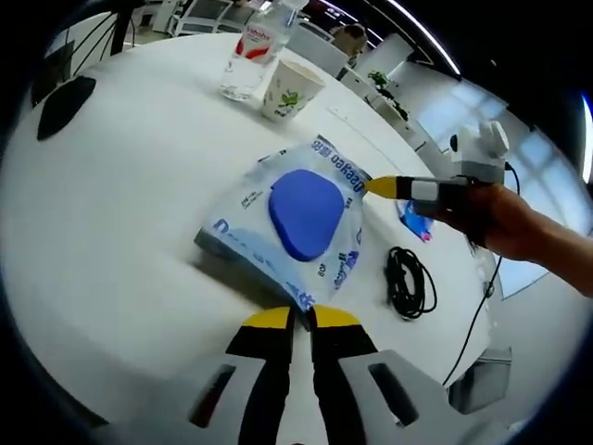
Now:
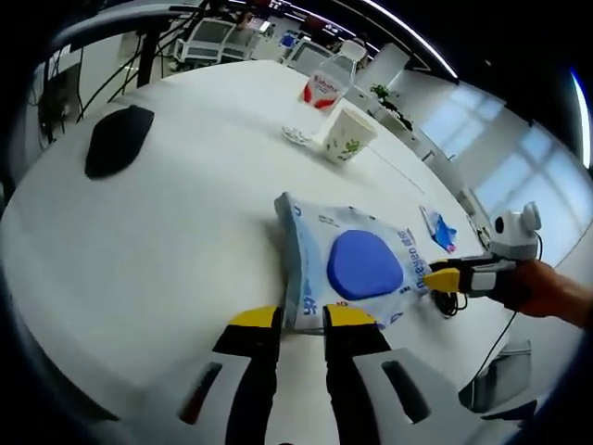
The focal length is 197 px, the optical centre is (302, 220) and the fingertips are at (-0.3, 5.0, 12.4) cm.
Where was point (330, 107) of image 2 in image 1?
[263, 56]
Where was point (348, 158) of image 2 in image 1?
[288, 114]
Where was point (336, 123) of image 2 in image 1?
[274, 75]
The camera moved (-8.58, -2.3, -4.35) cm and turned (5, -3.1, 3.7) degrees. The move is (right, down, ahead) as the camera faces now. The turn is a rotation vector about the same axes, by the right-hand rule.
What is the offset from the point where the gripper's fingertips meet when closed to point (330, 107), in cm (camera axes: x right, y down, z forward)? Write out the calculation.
Same point in image 1: (263, 56)
Lens distortion: too large to triangulate
Depth ≈ 23.2 cm
Right of the camera ≈ 3.7 cm
Down from the camera ≈ -15.4 cm
From the fingertips = (right, down, depth) − fingertips = (3.7, -15.4, 23.2) − (-0.3, 5.0, 12.4) = (4.0, -20.4, 10.8) cm
If I closed now, would that point be between the fingertips? no
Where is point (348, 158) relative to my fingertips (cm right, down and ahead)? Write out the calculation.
Same point in image 1: (288, 114)
Lens distortion: too large to triangulate
Depth ≈ 29.2 cm
Right of the camera ≈ 7.2 cm
Down from the camera ≈ -9.7 cm
From the fingertips = (right, down, depth) − fingertips = (7.2, -9.7, 29.2) − (-0.3, 5.0, 12.4) = (7.5, -14.7, 16.8) cm
If I closed now, would that point be between the fingertips? no
